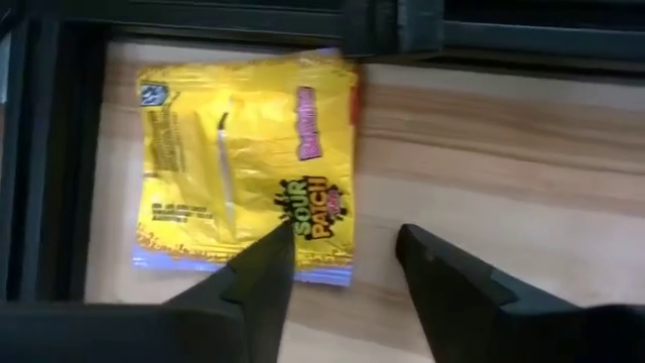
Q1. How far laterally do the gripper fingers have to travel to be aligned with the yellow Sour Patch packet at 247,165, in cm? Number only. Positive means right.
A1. -3.3

